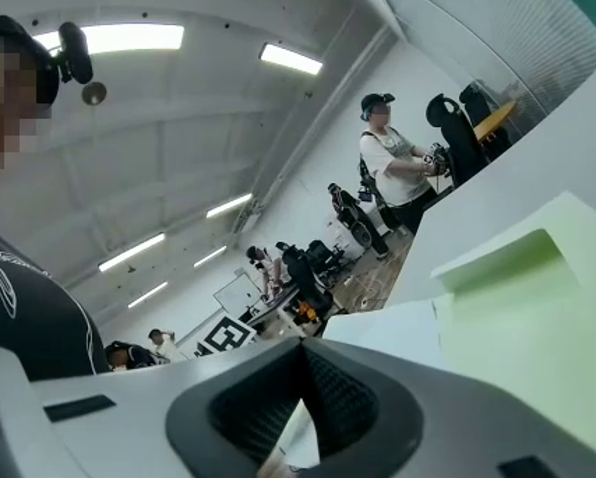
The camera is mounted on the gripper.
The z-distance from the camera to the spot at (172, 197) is four hundred thirty-two centimetres.
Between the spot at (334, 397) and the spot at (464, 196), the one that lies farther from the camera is the spot at (464, 196).
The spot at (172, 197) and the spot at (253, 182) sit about two hundred thirty-one centimetres from each other.
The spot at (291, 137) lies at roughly four hundred sixty-seven centimetres from the camera.
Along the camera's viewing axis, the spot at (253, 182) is five hundred ninety-one centimetres out.
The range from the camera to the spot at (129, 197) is three hundred forty-one centimetres.
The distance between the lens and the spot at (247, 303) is five hundred ninety-eight centimetres.
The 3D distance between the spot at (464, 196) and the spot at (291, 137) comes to four hundred sixty-four centimetres.
